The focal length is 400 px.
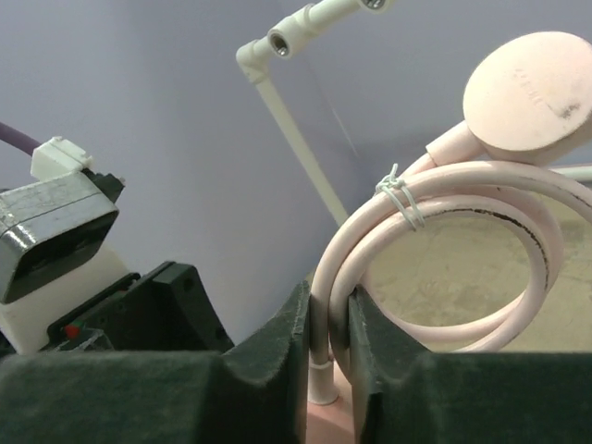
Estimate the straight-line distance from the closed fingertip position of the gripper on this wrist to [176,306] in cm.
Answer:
9.5

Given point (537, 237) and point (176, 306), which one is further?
point (176, 306)

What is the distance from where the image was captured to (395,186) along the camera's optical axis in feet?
0.376

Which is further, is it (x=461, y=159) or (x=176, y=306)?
(x=176, y=306)

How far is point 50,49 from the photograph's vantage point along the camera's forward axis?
57.0cm

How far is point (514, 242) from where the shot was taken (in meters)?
0.544

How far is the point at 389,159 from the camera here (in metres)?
0.835

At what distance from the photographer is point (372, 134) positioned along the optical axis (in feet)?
2.705

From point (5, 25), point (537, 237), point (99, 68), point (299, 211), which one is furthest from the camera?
point (299, 211)

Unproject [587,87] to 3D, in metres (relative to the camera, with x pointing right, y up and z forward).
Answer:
(0.072, 0.034, 0.092)

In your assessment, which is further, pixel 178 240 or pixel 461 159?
pixel 178 240

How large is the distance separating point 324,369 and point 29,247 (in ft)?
0.368

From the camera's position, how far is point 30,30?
0.557 m

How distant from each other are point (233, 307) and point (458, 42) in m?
0.569

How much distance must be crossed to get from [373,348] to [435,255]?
0.571 metres

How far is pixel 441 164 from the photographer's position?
117 millimetres

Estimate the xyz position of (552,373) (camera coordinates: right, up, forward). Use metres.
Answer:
(0.022, -0.013, 0.032)

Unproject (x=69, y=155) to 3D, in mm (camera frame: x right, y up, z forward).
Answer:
(-96, 28, 181)

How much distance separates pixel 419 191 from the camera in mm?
113

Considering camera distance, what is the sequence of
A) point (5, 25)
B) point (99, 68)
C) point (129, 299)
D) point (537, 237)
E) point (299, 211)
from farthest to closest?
point (299, 211), point (99, 68), point (5, 25), point (129, 299), point (537, 237)

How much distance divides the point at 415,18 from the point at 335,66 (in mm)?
201

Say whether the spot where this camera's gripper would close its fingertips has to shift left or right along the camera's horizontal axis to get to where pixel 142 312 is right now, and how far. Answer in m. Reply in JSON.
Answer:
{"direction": "left", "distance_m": 0.088}

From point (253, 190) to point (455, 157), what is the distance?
0.646 m

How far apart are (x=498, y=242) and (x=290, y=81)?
48.6 cm

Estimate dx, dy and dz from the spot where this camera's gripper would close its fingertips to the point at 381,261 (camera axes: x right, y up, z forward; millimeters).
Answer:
(136, -40, 539)

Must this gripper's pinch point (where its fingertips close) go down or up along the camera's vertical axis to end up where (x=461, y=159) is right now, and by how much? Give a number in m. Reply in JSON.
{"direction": "up", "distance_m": 0.047}

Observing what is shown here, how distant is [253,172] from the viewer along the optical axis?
29.42 inches
